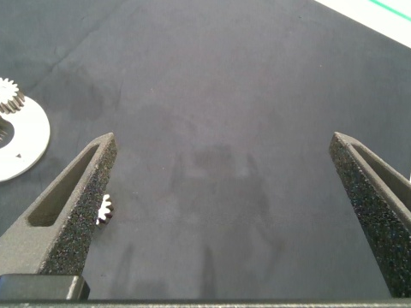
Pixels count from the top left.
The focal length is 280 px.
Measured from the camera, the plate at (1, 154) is 368 millimetres away.
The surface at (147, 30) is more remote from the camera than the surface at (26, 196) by 144 millimetres.
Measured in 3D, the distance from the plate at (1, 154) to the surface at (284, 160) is 416 millimetres.
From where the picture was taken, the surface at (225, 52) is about 519 millimetres away.
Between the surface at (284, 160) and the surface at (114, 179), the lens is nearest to the surface at (114, 179).
